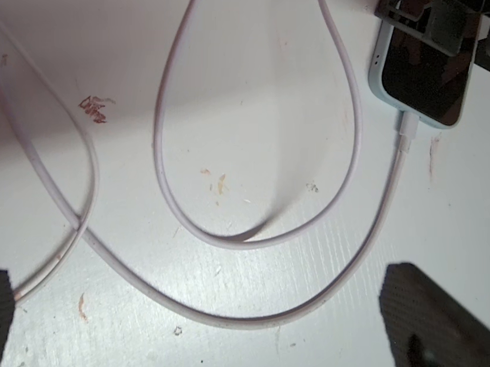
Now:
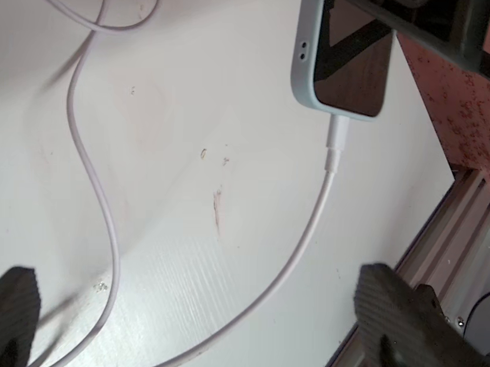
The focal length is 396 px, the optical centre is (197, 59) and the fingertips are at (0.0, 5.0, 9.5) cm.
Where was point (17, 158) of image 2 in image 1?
[261, 39]
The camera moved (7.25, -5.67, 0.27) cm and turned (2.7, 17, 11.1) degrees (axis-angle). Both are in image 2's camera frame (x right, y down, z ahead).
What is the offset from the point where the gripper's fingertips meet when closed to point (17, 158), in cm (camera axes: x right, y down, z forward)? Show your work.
In image 1: (261, 39)
Lens distortion: small
With the camera's turn undone = (261, 39) rotated by (-2.7, -17, -11.1) degrees = (140, 57)
Parallax in x = 140 - 17 = 123 px
Pixels from centre = 140 - 197 = -57 px
Depth = (focal length * move right - pixels from centre * move ahead) / parallax = (396 * 7.25 - (-57) * 0.27) / 123 = (2871 - (-15.39)) / 123 = 2886.39 / 123 = 23.5 cm
Right of the camera: about -10.7 cm
Down from the camera: about 5.5 cm
From the fingertips = (right, down, depth) - fingertips = (-10.7, 5.5, 23.5) - (0.0, 5.0, 9.5) = (-10.7, 0.5, 14.0) cm
Between the fingers? no
